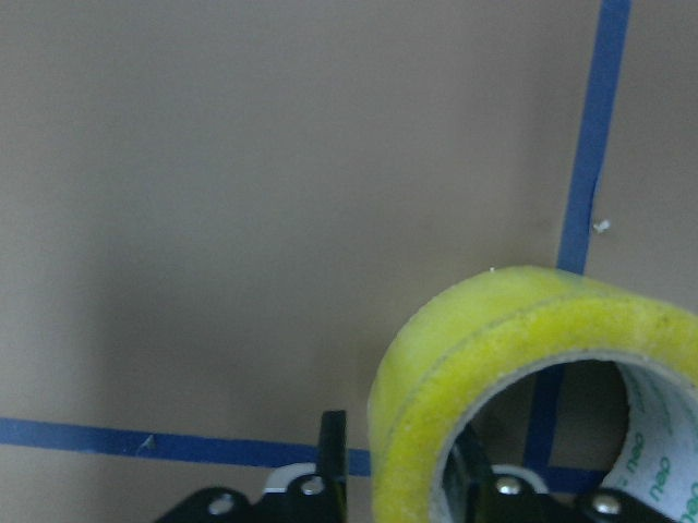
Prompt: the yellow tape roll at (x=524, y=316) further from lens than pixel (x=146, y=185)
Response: no

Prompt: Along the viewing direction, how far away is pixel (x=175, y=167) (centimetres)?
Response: roughly 16.8 centimetres

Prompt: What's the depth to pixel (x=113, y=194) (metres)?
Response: roughly 0.168 metres

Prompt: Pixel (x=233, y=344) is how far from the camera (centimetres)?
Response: roughly 17.6 centimetres

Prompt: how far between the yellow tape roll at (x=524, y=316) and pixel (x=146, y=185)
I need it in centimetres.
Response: roughly 12.5 centimetres

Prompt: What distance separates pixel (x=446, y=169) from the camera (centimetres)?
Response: roughly 17.0 centimetres

